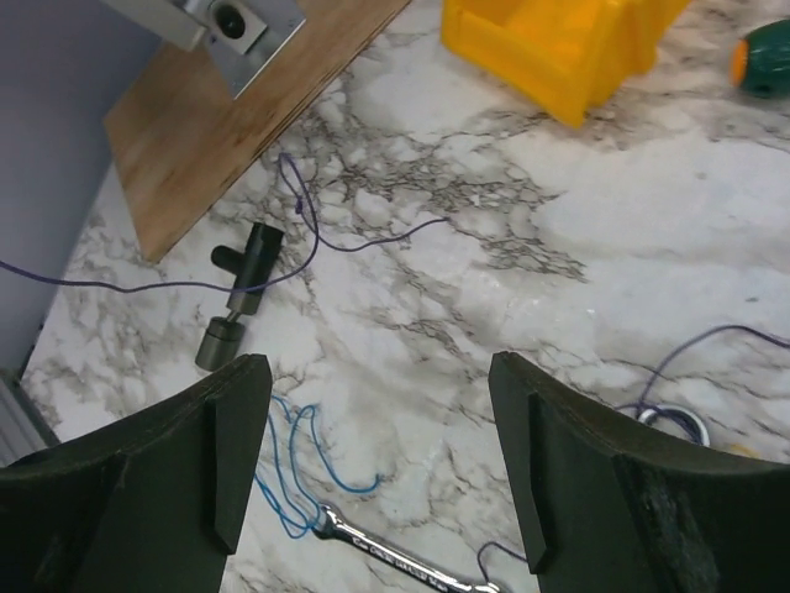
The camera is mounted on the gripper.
the small wrench at (336, 528) lateral offset from jaws	Left: 3.7 centimeters.
axial distance tip to the small wrench at (336, 528)	1.3 centimeters.
sideways move to the green screwdriver at (760, 56)	Right: 18.1 centimeters.
remaining stroke from the gripper tips to the green screwdriver at (760, 56)	15.4 centimeters.
